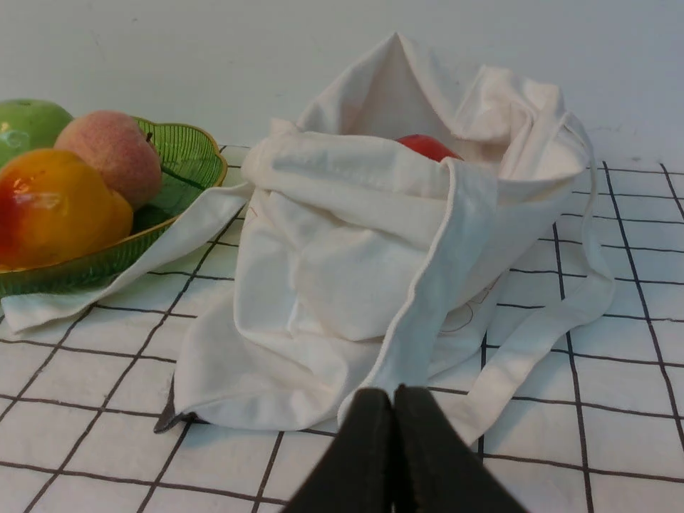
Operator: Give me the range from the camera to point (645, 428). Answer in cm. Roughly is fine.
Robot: 32 cm, roughly.
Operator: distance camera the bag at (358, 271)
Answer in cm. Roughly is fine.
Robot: 32 cm.
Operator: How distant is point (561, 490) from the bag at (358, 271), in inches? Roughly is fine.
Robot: ~5 in
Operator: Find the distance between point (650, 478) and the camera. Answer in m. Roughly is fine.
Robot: It's about 0.29 m away.
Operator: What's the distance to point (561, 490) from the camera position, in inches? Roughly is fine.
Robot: Looks like 11 in.
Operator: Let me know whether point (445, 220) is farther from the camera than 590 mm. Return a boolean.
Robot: False
